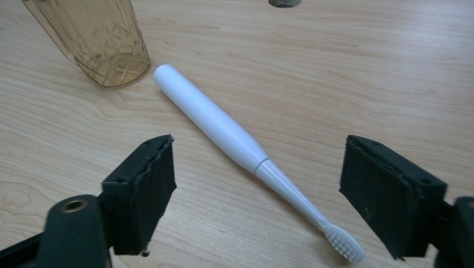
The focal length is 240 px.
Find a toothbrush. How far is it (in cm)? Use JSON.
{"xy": [223, 130], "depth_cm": 19.0}
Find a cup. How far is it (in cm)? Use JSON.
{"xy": [91, 27], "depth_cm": 20.9}
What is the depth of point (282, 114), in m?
0.223
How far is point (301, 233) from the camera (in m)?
0.158
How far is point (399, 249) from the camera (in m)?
0.069
